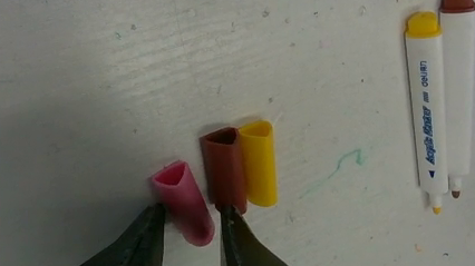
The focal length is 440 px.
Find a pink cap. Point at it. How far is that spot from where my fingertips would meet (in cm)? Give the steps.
Where the fingertips would meet: pixel (198, 212), depth: about 14.8 cm
Pink cap: pixel (176, 187), depth: about 14.1 cm
Ahead = object depth - fingertip depth = 14.1 - 14.8 = -0.7 cm
Right of the fingertips: about -0.7 cm
Down from the fingertips: about -0.9 cm
Total distance = sqrt(ahead^2 + right^2 + down^2) = sqrt((-0.7)^2 + (-0.7)^2 + (-0.9)^2) = 1.3 cm
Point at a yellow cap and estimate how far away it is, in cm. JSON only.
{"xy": [422, 25], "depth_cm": 16.7}
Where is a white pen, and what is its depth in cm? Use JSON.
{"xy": [424, 47], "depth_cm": 16.9}
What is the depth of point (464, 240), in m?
0.266
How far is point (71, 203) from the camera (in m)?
0.135
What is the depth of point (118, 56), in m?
0.124
